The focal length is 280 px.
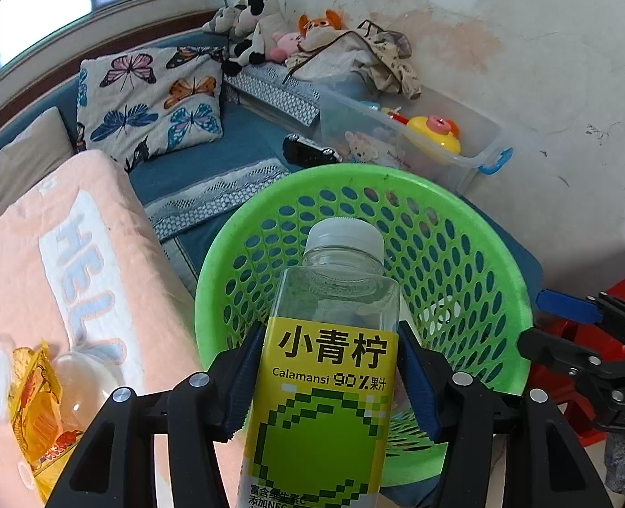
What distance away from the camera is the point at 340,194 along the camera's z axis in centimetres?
28.0

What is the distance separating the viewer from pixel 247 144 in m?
0.852

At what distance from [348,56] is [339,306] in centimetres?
83.8

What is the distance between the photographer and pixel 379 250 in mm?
129

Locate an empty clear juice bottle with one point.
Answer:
(329, 423)

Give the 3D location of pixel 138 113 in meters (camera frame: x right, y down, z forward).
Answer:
(-0.614, -0.487, 0.732)

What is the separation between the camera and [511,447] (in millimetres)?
49

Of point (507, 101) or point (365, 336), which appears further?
point (507, 101)

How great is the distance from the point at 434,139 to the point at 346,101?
20.6 cm

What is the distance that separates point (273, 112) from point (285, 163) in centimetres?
26.2

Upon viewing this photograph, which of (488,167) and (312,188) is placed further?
(488,167)

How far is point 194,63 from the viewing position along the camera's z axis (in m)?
0.804

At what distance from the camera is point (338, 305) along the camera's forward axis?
0.350 feet

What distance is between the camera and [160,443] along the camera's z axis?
0.129 m

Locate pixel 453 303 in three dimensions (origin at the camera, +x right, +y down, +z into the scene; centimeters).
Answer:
(16.1, 5.7, 28.4)

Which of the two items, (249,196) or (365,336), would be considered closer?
(365,336)

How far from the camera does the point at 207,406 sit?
0.068 meters

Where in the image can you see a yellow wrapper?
(37, 410)

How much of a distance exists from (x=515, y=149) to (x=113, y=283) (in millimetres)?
854
